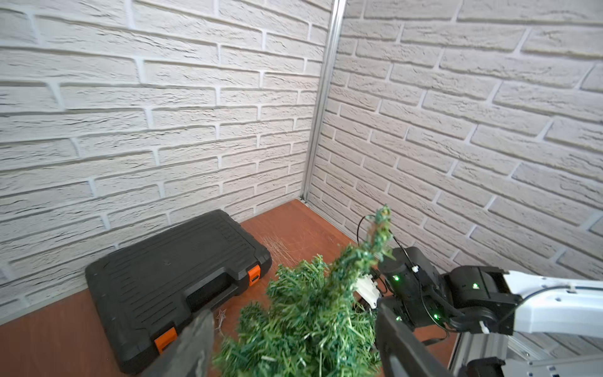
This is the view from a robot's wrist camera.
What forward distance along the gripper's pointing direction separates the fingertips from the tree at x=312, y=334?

6.3 centimetres forward.

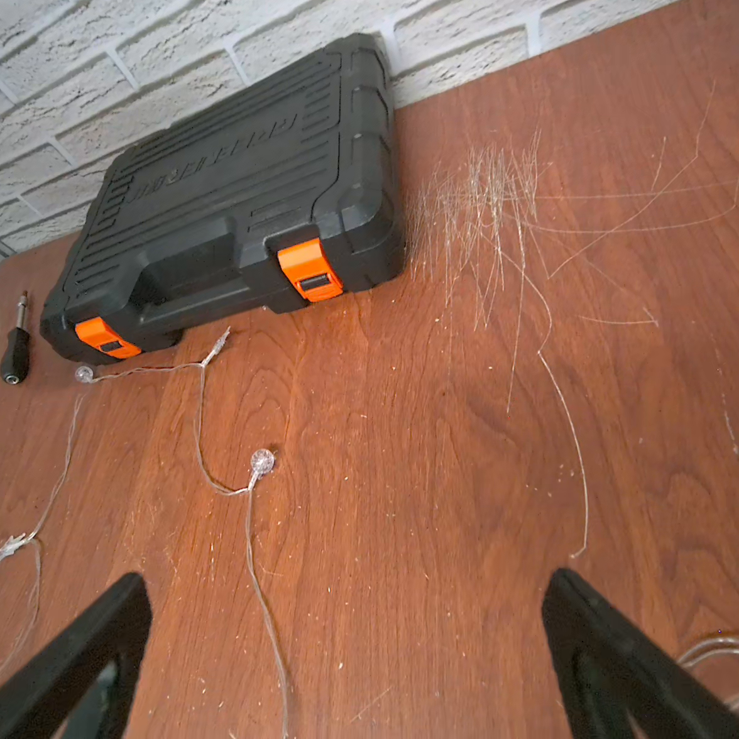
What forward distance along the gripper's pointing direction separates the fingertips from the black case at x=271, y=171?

32.5 centimetres forward.

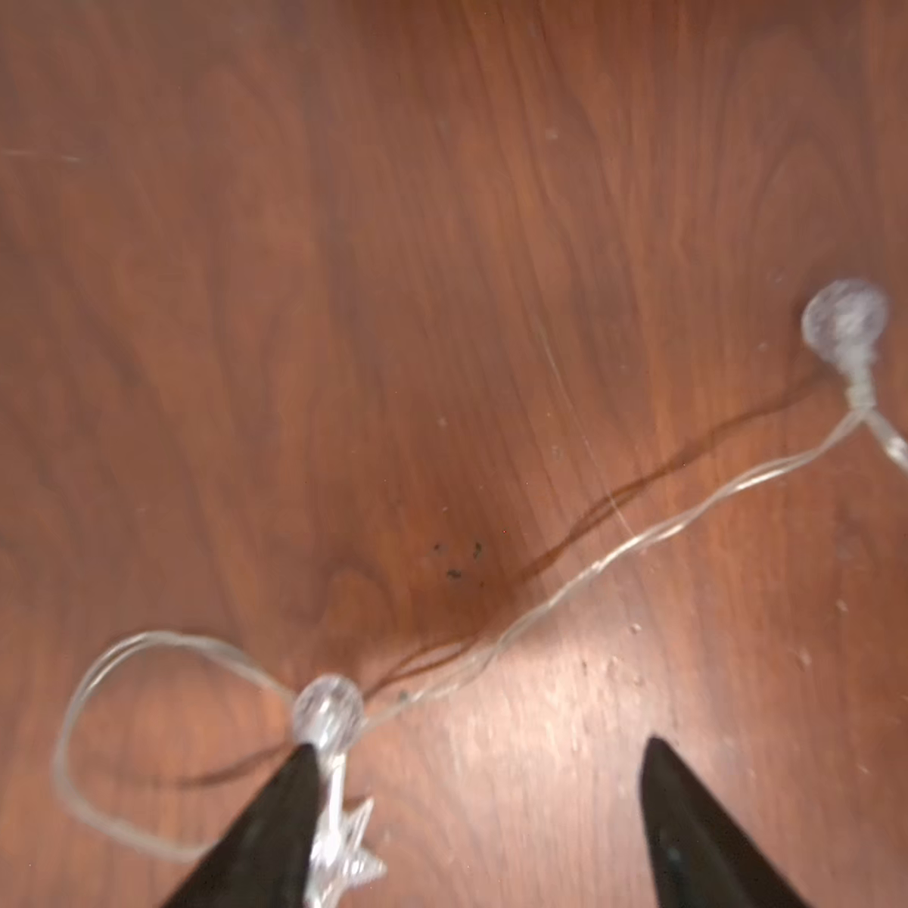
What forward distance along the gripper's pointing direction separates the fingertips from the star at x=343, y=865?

1.4 centimetres forward.

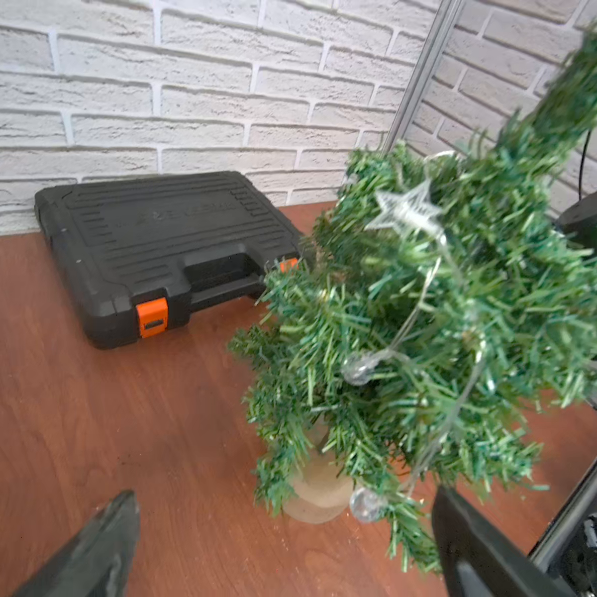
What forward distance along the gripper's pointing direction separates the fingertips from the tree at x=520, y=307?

7.2 centimetres forward.

